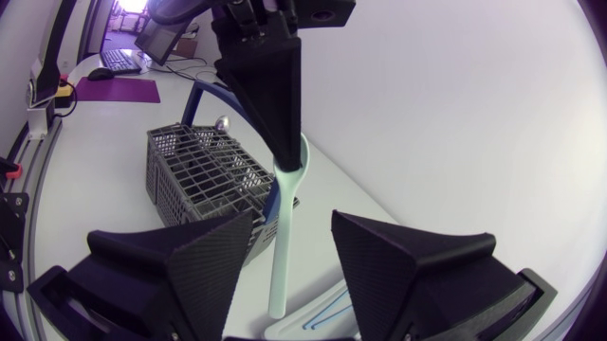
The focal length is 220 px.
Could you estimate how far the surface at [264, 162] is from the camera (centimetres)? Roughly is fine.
59 centimetres
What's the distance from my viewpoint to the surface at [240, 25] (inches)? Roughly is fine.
4 inches
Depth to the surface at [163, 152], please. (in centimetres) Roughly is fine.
26 centimetres
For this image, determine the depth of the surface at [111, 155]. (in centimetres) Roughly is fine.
33 centimetres
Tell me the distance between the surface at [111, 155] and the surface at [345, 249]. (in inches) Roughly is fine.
19 inches
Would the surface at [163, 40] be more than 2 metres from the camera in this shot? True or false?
False
